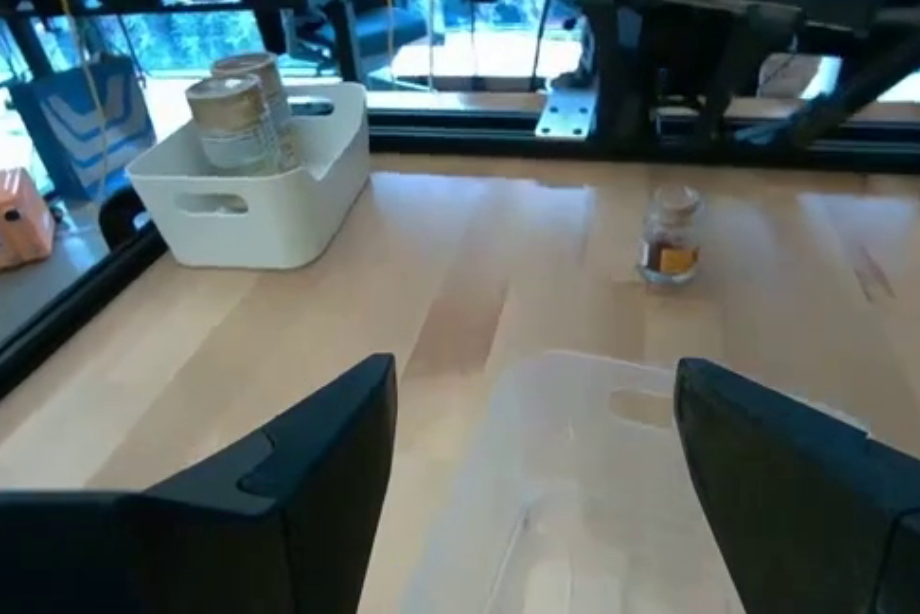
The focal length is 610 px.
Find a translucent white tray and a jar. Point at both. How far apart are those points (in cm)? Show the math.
Translucent white tray: at (570, 535), depth ≈ 28.0 cm
Jar: at (669, 264), depth ≈ 41.7 cm
Offset across the image ≈ 15.6 cm
Depth offset = 41.7 - 28.0 = 13.7 cm
Distance = sqrt(offset across the image^2 + depth offset^2) = sqrt(15.6^2 + 13.7^2) = 20.8 cm
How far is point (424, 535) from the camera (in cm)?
28.5
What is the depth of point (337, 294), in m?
0.44
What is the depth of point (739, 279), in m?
0.42
